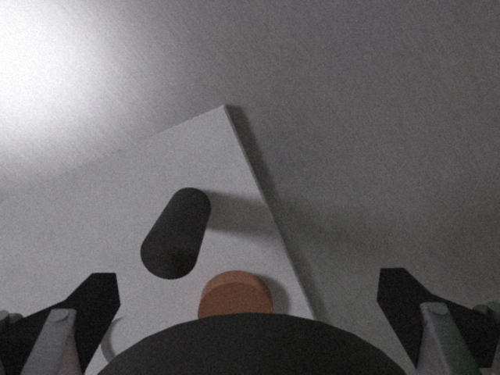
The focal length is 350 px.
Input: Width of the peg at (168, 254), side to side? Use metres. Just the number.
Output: 0.022
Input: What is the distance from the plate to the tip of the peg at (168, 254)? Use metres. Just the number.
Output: 0.053
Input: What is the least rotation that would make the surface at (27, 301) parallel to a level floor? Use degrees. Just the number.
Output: 0
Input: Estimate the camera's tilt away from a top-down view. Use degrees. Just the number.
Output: 17
